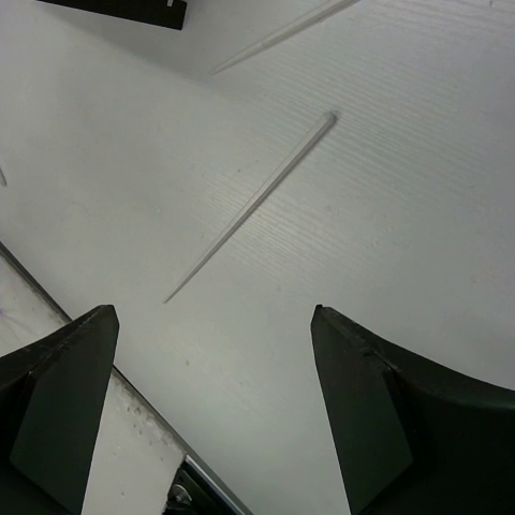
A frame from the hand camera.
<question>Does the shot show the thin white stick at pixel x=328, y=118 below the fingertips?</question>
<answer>No.</answer>
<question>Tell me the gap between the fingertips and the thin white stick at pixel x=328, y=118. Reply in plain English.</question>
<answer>The straight-line distance between the gripper tips and the thin white stick at pixel x=328, y=118 is 16.7 centimetres.</answer>
